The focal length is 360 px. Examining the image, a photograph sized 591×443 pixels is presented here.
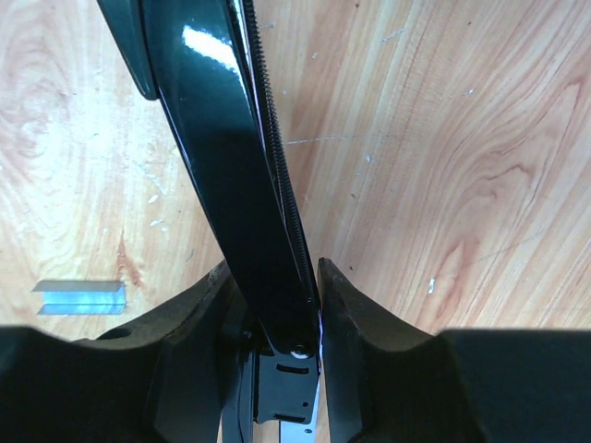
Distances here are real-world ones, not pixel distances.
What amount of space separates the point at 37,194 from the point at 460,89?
0.576 ft

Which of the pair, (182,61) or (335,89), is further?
(335,89)

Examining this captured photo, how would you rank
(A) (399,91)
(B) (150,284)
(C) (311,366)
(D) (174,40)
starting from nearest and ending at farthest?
(D) (174,40), (C) (311,366), (A) (399,91), (B) (150,284)

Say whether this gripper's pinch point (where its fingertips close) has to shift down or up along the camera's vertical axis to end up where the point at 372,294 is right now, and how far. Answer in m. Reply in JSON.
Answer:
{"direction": "down", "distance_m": 0.019}

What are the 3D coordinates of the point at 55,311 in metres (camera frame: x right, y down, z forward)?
(-0.108, 0.042, 0.161)

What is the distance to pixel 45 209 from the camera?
0.472 ft

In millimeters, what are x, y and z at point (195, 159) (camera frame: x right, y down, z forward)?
(-23, -14, 85)

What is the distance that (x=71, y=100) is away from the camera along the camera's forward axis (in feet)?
0.423

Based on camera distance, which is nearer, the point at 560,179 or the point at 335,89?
the point at 335,89

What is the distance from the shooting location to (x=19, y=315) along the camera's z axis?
162 millimetres

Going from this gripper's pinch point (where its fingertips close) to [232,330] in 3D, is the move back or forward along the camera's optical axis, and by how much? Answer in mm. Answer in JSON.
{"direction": "back", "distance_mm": 44}

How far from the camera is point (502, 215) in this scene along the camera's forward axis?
0.175 m

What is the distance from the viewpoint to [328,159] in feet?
0.497

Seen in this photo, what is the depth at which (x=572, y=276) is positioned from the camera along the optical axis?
0.651 feet

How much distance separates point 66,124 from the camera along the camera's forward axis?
0.433ft

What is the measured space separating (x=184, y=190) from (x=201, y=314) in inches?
2.91

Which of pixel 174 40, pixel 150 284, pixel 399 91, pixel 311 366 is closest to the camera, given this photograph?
pixel 174 40

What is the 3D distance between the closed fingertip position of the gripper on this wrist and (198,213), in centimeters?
4.1

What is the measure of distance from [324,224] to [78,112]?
0.108 m

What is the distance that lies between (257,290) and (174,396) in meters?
0.041

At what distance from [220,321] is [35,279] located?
0.344 feet

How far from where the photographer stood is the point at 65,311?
0.531 ft

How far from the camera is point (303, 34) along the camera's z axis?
131 millimetres

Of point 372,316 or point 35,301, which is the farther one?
point 35,301

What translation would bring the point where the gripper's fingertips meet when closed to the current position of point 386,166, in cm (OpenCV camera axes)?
(4.7, -4.2, 0.7)

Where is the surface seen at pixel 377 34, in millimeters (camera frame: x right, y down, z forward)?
(32, -69, 134)

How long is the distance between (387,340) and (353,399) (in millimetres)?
13
